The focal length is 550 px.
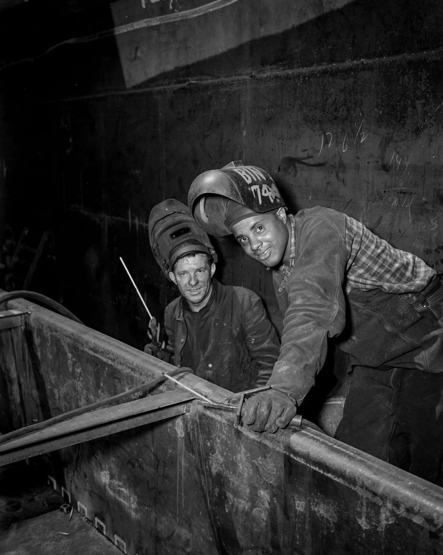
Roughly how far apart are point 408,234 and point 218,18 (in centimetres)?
235

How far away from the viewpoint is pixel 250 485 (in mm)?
2305

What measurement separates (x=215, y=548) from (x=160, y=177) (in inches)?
137

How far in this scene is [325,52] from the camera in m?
3.59

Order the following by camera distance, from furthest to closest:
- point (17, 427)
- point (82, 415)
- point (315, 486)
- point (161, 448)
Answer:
point (17, 427)
point (161, 448)
point (82, 415)
point (315, 486)

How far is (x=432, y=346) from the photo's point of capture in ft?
8.48

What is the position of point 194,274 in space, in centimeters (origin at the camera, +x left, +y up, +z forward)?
(16, 2, 325)

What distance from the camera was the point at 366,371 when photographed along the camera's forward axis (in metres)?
2.84

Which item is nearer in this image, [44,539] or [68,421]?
[68,421]

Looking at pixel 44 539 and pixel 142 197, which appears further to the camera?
pixel 142 197

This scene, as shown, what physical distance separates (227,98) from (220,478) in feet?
9.88

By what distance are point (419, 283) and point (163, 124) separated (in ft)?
10.7

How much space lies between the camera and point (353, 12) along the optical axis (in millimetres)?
3374

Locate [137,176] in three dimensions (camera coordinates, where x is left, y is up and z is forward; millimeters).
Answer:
(827, 998, 5473)

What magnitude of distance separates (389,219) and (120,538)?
2.48 meters

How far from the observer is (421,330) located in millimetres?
2590

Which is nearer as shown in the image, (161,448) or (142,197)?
(161,448)

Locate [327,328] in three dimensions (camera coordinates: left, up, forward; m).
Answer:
(-0.39, -0.19, 2.03)

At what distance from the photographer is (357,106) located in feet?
11.3

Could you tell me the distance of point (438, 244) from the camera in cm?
318

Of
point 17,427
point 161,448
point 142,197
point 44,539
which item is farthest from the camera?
point 142,197

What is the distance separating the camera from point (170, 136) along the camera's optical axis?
5027 mm

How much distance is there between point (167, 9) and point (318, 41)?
1808 mm
